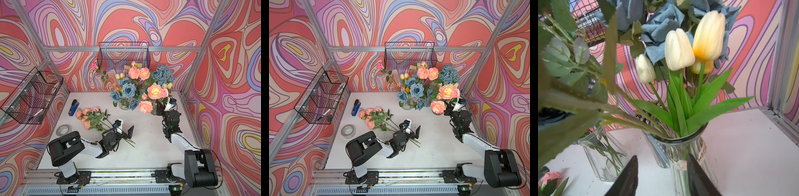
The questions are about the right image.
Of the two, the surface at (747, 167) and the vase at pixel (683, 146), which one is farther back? The surface at (747, 167).
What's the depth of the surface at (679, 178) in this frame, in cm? 20.8 centimeters.
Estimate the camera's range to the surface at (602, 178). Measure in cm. 35.1 centimeters.
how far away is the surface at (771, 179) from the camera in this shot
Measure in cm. 25.8 centimeters.
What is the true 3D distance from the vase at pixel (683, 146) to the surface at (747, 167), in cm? 24.8 centimeters.
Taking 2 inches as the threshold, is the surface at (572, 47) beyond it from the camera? Yes.
